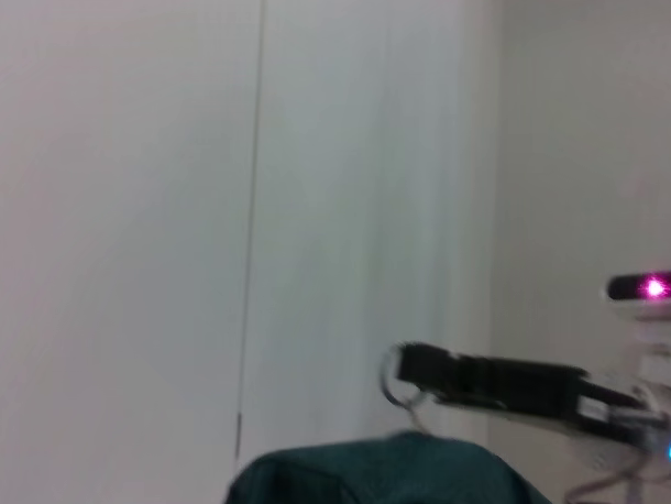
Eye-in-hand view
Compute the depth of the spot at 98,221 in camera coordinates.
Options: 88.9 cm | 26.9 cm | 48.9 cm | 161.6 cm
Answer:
48.9 cm
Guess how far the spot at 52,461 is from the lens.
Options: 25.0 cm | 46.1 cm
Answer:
46.1 cm
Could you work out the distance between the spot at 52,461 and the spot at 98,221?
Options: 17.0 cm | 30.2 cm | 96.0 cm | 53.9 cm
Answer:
17.0 cm
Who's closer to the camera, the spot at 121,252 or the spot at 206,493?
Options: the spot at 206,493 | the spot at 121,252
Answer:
the spot at 121,252
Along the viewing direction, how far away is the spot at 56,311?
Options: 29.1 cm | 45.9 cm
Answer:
45.9 cm
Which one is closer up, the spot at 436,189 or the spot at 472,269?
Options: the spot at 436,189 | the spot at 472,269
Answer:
the spot at 436,189
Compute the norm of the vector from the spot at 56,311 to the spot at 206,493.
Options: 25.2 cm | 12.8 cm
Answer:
25.2 cm
